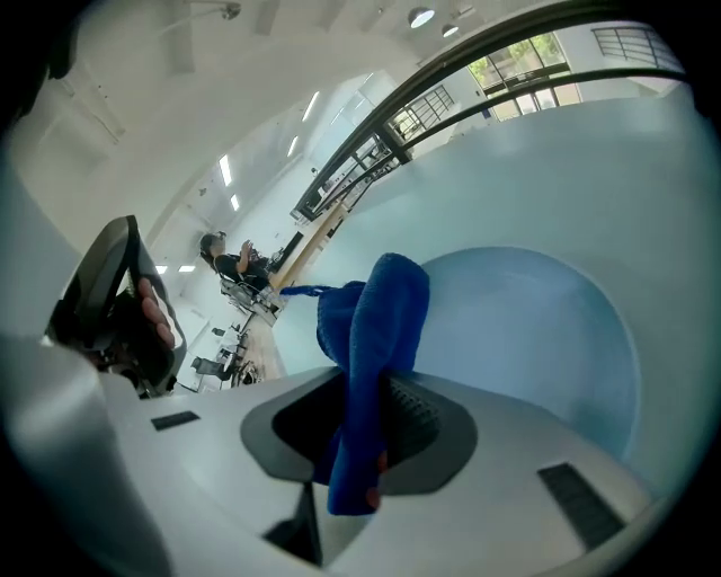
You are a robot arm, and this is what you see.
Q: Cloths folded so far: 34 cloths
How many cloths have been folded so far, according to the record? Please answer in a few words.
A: 34 cloths
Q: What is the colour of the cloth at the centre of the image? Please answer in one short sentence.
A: The cloth is blue.
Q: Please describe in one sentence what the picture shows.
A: A wide-angle view shows a gripper with a blue cloth in front of it, beside a pale surface bearing a round pale blue shape, with a seated person in the background of a bright indoor space.
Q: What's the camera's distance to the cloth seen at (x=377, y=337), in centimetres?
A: 10 cm
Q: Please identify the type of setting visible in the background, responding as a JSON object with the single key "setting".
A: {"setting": "bright indoor workspace"}
